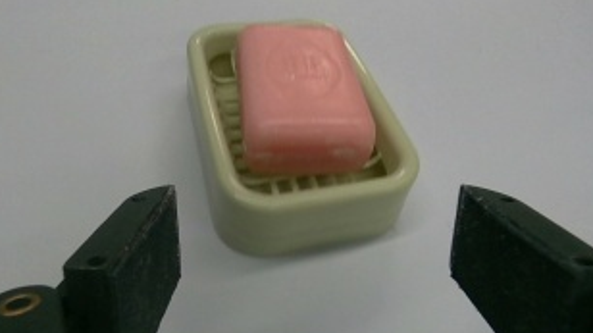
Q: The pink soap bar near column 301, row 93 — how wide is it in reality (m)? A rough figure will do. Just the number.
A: 0.05
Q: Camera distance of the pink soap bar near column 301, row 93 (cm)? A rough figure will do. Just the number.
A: 17
